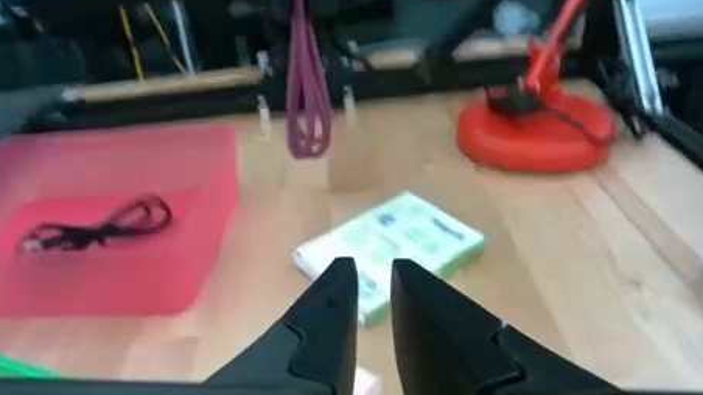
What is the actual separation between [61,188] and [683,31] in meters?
0.767

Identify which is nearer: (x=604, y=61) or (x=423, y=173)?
(x=423, y=173)

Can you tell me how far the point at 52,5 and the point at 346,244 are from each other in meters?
0.798

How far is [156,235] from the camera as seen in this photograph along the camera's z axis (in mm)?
431

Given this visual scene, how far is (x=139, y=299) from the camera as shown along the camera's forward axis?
345 mm

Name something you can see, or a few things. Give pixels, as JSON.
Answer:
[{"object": "black cord", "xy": [101, 230]}]

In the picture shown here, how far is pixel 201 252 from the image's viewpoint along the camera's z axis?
36.6 centimetres

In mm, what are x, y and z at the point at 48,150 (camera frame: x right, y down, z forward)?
(-302, -47, 478)

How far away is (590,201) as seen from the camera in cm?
43.7

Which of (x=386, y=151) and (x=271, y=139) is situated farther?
(x=271, y=139)

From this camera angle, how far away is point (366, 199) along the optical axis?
46.0 cm

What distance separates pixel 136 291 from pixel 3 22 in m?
1.713

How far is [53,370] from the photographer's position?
0.318 metres

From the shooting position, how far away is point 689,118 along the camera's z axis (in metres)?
0.665

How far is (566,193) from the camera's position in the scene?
0.448 m

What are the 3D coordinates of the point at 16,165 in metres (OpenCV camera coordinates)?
(-0.338, -0.032, 0.480)

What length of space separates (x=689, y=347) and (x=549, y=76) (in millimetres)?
286

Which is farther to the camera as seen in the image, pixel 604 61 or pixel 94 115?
pixel 94 115
